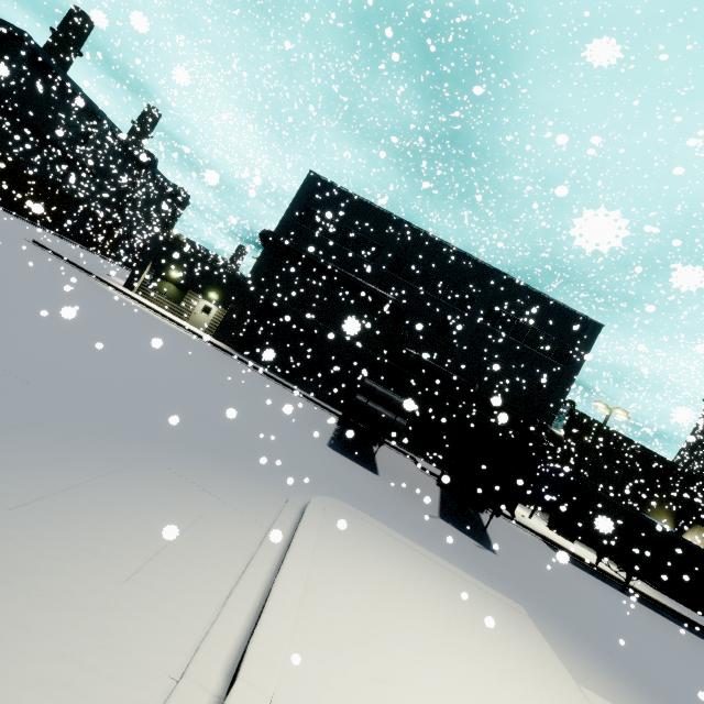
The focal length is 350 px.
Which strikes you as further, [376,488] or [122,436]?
[376,488]

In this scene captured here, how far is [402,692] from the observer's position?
3.70 m

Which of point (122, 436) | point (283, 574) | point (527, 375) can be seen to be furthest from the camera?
point (527, 375)

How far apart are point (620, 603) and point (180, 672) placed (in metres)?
20.1

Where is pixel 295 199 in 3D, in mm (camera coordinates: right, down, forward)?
(-4370, -11754, 27156)

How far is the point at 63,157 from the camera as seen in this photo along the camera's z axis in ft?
138

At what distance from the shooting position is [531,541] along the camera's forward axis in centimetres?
1830

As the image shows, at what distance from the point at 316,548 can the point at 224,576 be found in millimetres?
1617

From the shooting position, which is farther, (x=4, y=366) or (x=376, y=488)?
(x=376, y=488)

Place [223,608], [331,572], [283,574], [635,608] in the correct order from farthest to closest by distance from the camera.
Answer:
[635,608] > [331,572] > [283,574] > [223,608]

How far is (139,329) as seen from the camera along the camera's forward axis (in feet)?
52.8

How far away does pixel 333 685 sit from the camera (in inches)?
131

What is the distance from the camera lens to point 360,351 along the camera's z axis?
26312 millimetres

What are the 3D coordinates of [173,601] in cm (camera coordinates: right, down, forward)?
(-183, 256, 361)

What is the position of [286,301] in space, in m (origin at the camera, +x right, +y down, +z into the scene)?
(-4.97, -3.80, 26.75)

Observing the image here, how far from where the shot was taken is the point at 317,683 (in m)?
3.26

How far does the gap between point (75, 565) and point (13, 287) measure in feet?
41.0

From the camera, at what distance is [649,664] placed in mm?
9742

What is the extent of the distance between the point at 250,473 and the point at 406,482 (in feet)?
31.9

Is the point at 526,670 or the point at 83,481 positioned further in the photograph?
the point at 526,670

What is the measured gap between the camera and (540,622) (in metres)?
8.43

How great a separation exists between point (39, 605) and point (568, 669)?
887 centimetres

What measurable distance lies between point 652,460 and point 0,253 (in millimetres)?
51253
